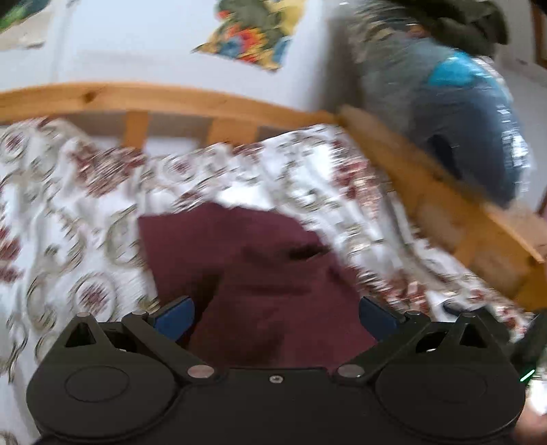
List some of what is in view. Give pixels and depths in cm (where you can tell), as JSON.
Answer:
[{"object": "dark maroon garment", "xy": [259, 267]}, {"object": "floral bedsheet", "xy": [85, 205], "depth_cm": 31.6}]

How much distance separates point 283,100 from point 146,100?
380mm

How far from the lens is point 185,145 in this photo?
532mm

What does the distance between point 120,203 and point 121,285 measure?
0.493ft

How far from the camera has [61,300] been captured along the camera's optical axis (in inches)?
7.98

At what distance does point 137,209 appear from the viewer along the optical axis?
335 millimetres

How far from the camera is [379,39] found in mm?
439

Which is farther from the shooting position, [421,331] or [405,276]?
[405,276]

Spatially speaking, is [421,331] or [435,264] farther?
[435,264]

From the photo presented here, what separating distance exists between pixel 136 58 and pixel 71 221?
1.188 feet

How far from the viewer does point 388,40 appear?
423 millimetres

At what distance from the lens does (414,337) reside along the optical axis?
0.074m

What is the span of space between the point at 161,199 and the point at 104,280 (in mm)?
162

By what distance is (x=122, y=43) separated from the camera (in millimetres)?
336

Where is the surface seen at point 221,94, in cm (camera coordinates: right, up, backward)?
(-11.7, 30.4, -47.8)

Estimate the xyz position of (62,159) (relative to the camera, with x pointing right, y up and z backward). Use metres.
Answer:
(-0.362, 0.132, -0.304)

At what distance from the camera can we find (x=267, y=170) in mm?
497

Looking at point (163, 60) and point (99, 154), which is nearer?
point (99, 154)
